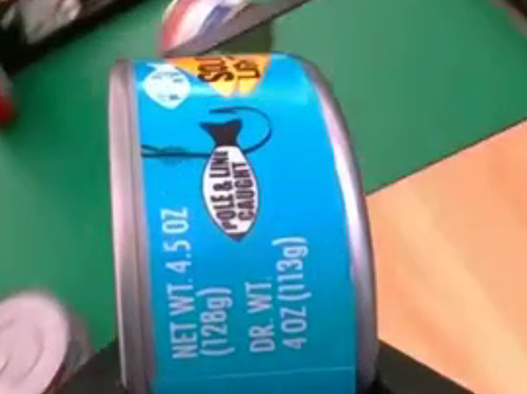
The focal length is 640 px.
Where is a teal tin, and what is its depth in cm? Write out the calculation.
Location: (237, 277)
Edges: (117, 292), (373, 279)
Apparent size = √((373 - 117)² + (292 - 279)²) = 256 px
Real size ≈ 3.5 cm
Distance from the camera = focal length · real size / apparent size = 640 · 3.5 / 256 = 8.8 cm
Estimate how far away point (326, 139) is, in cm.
9.4
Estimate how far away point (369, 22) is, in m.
0.457
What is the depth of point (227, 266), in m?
0.087
